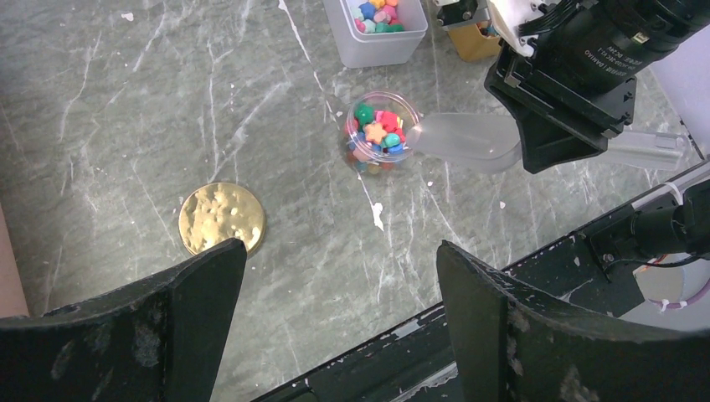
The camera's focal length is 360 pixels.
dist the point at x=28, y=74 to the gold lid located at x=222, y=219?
9.5 inches
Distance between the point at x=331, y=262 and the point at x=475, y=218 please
7.8 inches
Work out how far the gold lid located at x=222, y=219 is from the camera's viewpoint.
14.4 inches
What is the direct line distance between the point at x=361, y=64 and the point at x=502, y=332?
17.0 inches
